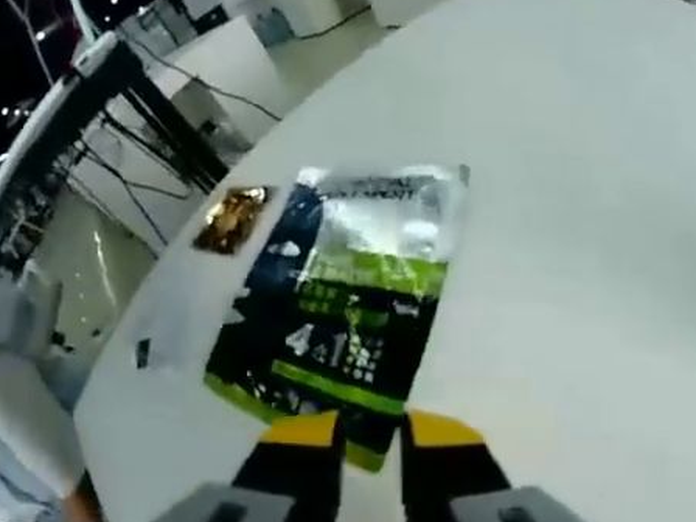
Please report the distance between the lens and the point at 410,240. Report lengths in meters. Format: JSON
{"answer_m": 0.163}
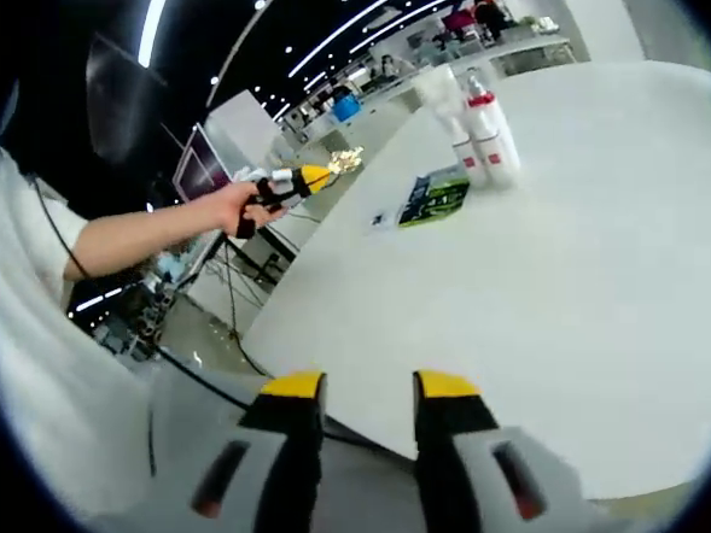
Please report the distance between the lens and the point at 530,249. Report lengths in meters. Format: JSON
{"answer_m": 0.213}
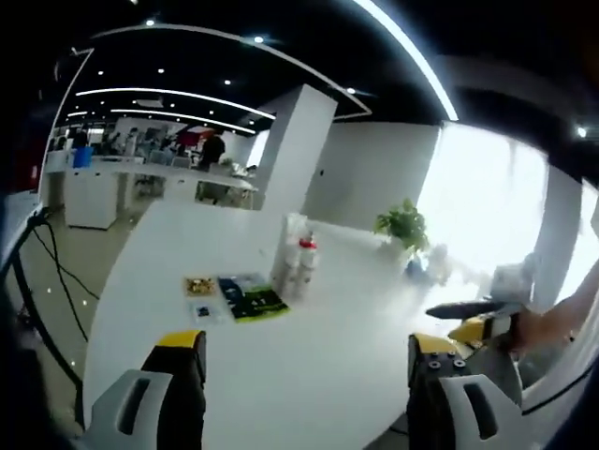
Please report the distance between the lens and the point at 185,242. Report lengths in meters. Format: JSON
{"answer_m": 0.519}
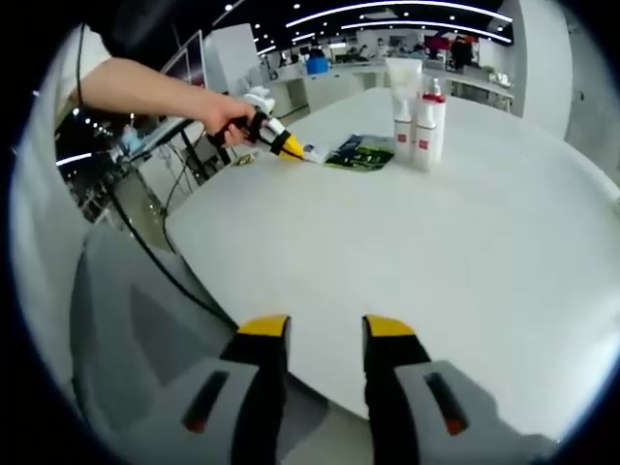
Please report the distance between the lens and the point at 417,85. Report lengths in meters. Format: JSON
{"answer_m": 0.239}
